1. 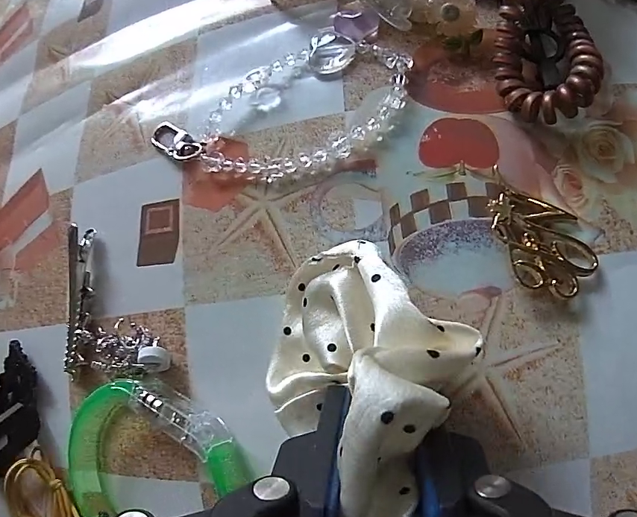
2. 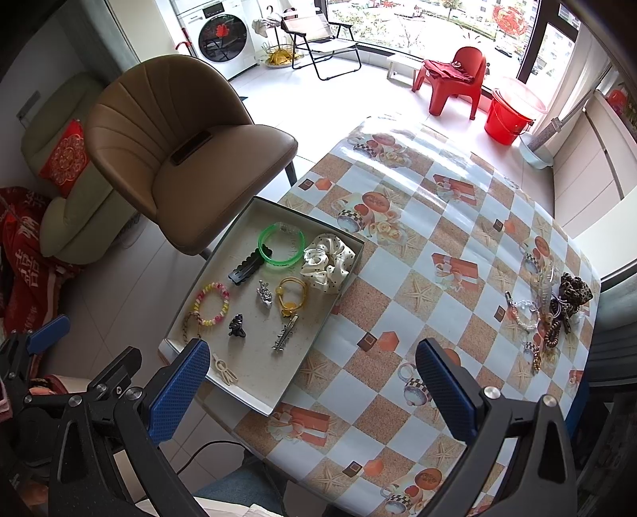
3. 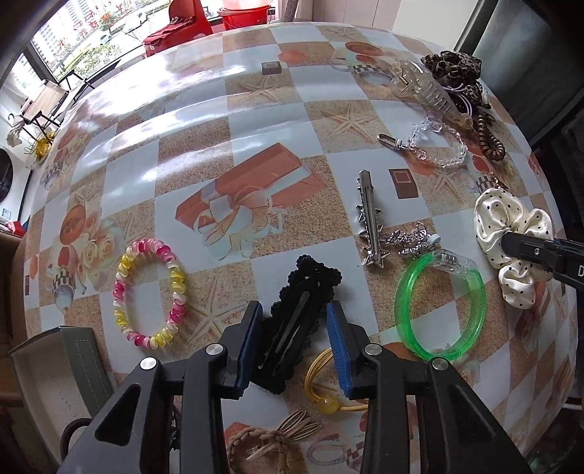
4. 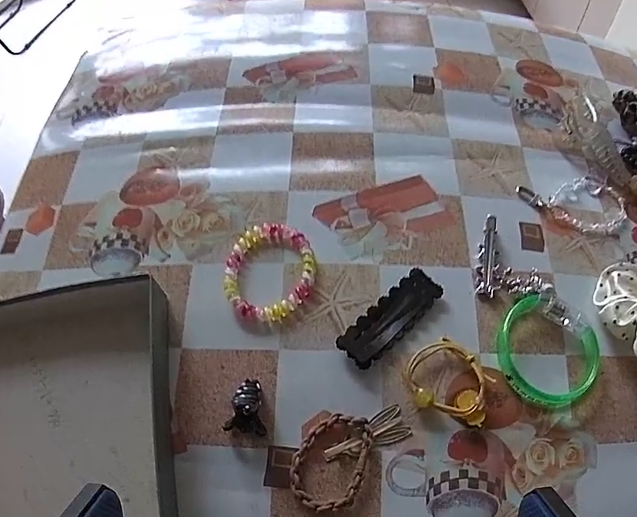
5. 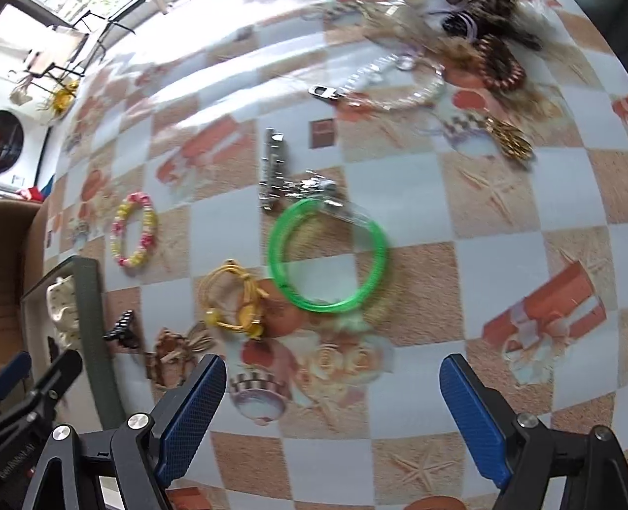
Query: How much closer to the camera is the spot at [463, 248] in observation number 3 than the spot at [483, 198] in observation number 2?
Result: 25.9 cm
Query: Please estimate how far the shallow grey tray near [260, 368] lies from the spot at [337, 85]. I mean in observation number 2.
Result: 192.7 cm
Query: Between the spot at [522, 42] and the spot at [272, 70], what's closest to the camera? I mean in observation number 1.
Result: The spot at [522, 42]
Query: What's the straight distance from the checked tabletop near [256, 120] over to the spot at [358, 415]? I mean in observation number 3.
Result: 23.0 cm
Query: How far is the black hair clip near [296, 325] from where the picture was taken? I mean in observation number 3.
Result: 11.9 cm
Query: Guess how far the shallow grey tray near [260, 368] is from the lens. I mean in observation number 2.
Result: 34.3 cm
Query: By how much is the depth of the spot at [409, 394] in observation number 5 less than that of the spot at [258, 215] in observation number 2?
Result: 25.3 cm
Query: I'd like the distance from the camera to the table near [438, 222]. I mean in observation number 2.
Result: 39.8 cm
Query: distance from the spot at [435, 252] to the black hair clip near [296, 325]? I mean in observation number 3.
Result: 9.8 cm
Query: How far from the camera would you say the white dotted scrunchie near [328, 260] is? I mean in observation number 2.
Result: 36.0 cm
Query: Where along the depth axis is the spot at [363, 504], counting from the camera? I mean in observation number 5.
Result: 16.8 cm
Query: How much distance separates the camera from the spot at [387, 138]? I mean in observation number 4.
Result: 39.1 cm
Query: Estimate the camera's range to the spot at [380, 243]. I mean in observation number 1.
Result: 14.8 cm
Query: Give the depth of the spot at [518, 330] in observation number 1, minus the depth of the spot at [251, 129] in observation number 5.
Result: -10.9 cm
